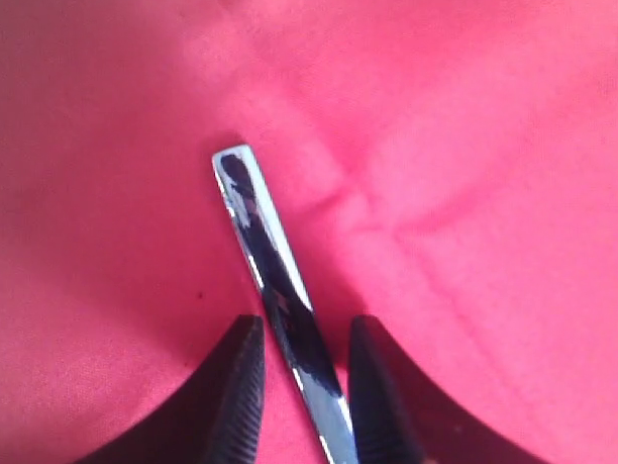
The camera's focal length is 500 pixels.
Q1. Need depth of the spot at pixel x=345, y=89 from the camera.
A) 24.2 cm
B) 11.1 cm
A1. B

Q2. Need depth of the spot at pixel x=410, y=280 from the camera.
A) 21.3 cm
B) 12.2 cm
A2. B

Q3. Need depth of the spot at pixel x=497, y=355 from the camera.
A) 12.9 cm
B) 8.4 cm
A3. A

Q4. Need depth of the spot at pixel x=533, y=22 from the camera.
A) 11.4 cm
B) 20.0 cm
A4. A

